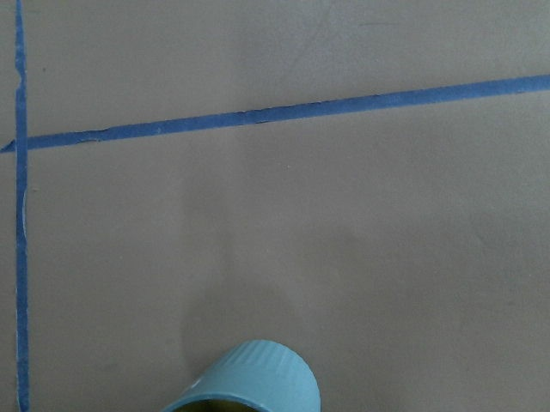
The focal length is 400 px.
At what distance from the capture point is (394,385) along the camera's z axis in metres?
0.26

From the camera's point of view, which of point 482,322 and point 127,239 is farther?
point 127,239

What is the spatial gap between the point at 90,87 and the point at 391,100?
0.23m

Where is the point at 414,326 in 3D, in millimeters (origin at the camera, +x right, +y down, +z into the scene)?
(90, 79, 258)

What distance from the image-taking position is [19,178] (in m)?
0.31

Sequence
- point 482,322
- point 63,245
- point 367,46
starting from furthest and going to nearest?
point 63,245, point 367,46, point 482,322

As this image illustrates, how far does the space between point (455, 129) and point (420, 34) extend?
0.07m

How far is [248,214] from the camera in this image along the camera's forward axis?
0.918ft

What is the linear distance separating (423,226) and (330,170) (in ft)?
0.23

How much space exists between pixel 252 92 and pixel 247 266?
125 mm

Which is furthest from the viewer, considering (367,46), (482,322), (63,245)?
(63,245)

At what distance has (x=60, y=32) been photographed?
0.31 meters

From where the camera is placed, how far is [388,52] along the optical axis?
0.27 meters

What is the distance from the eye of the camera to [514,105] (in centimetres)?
25.9

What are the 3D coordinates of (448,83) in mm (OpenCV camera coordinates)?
(115, -81, 266)

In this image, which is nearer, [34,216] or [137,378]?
[137,378]

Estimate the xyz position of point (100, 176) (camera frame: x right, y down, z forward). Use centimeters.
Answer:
(-13.2, -2.1, 29.9)

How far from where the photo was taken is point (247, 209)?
0.919ft

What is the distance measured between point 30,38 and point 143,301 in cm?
22.9

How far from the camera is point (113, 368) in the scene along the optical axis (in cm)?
28.6

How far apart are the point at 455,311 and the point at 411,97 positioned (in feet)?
0.47

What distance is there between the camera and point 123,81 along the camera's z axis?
0.30 m
